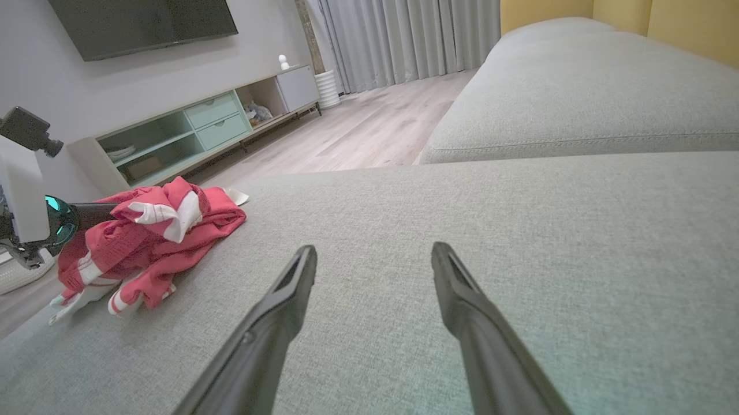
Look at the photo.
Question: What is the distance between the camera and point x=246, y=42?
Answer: 2.524 meters

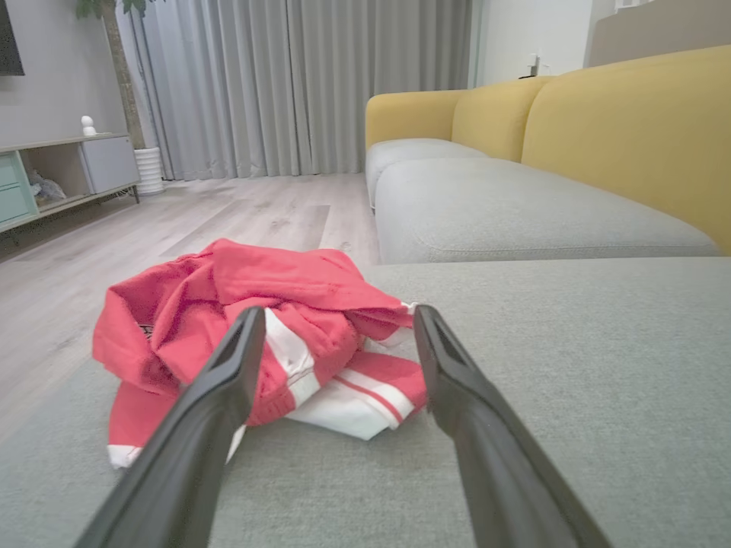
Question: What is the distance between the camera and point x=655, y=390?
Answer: 0.249 meters

